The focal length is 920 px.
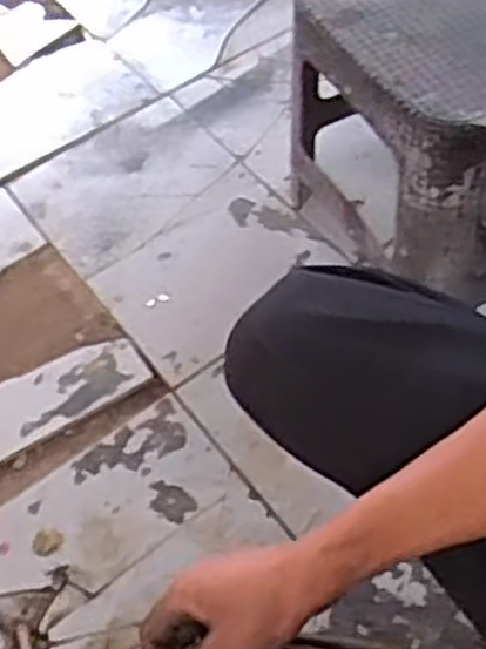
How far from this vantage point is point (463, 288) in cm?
90.2

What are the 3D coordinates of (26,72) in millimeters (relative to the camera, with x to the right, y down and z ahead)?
(-297, -348, 1278)

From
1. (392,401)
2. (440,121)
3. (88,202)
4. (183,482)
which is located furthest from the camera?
(88,202)

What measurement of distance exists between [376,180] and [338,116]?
93 millimetres

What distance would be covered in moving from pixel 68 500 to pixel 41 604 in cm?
10.0

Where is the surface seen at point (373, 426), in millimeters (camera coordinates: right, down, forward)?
(88, 68, 620)

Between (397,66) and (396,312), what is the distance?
0.296 metres

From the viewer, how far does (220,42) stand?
1.310 m

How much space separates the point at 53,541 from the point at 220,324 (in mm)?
279

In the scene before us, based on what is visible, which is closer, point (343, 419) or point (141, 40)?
point (343, 419)

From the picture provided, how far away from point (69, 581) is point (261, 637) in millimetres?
379

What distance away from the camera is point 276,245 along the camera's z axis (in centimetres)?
106.8

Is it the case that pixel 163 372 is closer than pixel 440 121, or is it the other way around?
pixel 440 121

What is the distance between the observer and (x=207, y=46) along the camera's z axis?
130.7cm

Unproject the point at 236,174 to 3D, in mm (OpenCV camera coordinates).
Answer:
(-8, -187, 1142)

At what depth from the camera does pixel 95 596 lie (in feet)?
2.837

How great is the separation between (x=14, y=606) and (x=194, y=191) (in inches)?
20.27

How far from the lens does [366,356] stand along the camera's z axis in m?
0.602

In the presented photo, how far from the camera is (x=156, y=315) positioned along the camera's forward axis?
1033mm

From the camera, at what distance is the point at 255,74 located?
4.081ft

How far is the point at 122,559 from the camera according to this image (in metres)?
0.881

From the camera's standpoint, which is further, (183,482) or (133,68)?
(133,68)

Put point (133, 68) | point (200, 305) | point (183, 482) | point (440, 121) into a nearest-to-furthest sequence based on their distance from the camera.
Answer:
1. point (440, 121)
2. point (183, 482)
3. point (200, 305)
4. point (133, 68)
